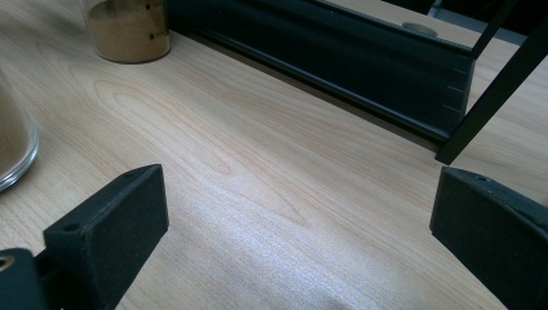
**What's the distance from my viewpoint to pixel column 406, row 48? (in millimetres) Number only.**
352

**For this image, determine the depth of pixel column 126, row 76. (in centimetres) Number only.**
25.9

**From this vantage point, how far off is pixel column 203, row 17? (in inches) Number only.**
13.3

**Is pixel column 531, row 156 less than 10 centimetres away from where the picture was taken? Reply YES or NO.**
NO.

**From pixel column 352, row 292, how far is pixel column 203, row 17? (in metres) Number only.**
0.330

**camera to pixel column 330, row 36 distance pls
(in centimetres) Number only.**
34.3

